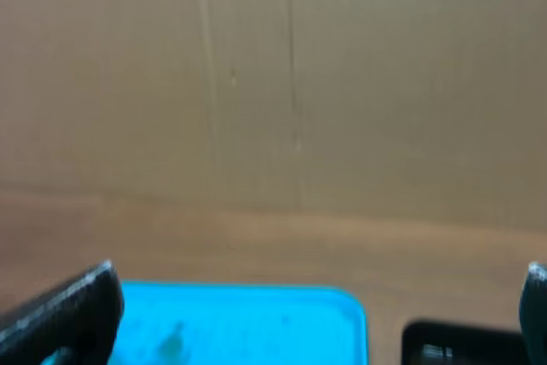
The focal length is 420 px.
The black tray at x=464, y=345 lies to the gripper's right.
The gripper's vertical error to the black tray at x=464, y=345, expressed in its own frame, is 12.3 in down.
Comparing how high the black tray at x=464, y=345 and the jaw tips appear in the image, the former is lower.
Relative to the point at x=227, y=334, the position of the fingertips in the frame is higher.
